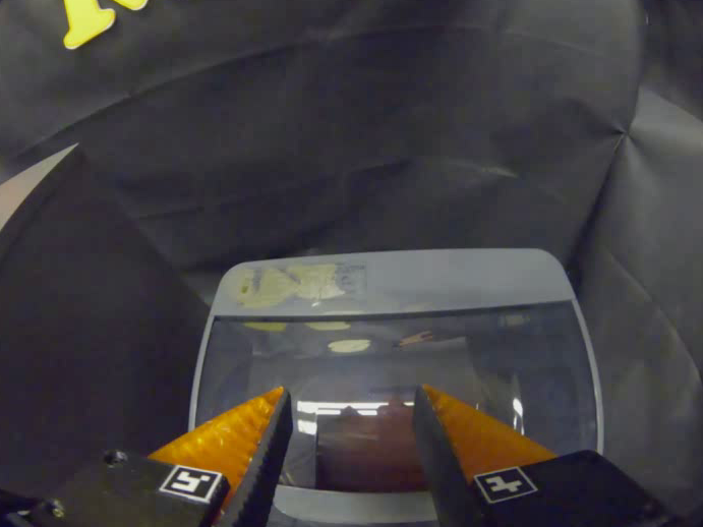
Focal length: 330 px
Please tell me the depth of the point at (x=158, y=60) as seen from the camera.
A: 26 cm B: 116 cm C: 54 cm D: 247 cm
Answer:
A
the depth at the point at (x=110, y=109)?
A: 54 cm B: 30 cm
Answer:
B
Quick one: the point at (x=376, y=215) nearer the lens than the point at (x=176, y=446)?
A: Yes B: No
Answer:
B
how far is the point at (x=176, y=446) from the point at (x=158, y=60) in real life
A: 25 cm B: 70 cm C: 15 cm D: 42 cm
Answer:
D
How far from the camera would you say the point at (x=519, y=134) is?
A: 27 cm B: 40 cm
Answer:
B
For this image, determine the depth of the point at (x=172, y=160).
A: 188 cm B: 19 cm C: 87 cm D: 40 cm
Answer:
D
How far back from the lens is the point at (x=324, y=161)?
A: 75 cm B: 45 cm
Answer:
B
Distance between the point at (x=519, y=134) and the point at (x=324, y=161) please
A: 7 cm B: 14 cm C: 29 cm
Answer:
C
